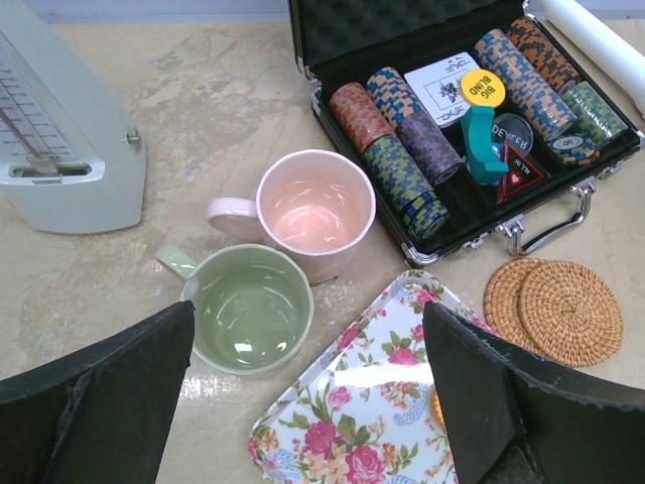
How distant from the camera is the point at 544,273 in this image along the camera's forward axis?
36.8cm

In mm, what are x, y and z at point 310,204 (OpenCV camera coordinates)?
(-17, -38, 364)

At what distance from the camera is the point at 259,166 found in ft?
1.29

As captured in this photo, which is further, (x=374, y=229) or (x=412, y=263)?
(x=374, y=229)

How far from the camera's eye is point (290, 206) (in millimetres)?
356

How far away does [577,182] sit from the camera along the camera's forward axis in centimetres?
38.1

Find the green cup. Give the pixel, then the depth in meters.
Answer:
(250, 309), 0.333 meters

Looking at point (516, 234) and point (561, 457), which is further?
point (516, 234)

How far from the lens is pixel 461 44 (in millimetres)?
436

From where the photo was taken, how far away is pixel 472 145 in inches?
15.52

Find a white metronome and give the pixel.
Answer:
(61, 130)

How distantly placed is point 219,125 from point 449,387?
0.37 metres

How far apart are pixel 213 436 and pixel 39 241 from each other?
0.759ft

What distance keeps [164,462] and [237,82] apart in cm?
37.1

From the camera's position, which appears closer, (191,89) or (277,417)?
(277,417)

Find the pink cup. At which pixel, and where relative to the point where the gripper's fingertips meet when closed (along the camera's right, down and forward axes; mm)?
[314, 206], offset (-5, -60, 219)

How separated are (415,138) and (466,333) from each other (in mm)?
298

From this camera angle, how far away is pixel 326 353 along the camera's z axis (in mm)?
326

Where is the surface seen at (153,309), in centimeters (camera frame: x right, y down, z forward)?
(-15.1, 5.5, 33.7)

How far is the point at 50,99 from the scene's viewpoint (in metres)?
0.25
